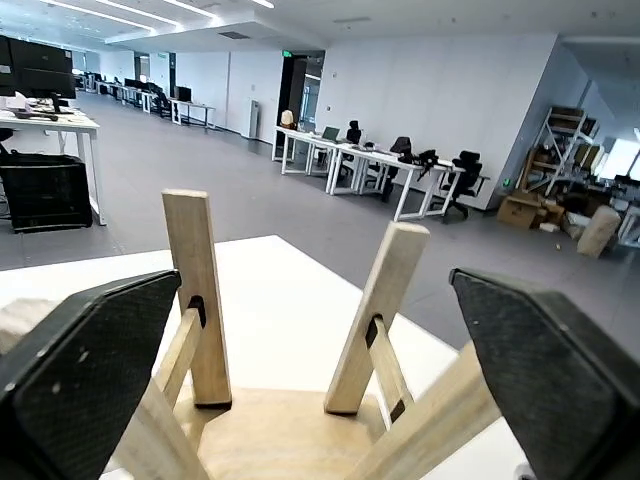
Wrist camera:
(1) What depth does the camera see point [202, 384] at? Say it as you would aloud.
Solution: Twenty-eight centimetres.
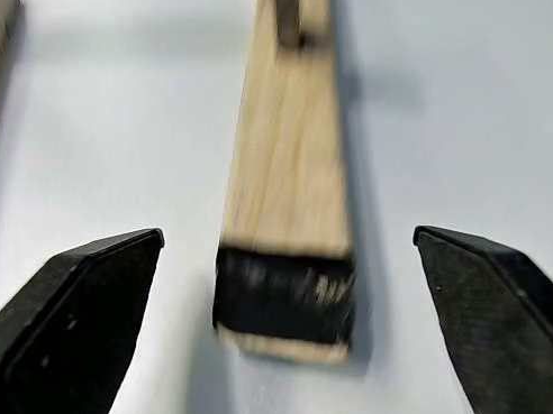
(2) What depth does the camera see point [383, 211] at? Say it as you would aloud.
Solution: Thirteen centimetres.
